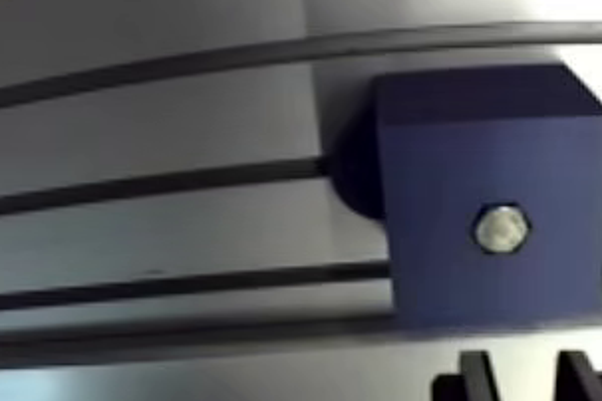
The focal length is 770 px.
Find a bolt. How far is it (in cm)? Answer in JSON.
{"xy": [503, 221], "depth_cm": 24.4}
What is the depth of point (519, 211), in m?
0.242
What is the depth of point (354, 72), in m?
0.288
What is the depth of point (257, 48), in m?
0.287
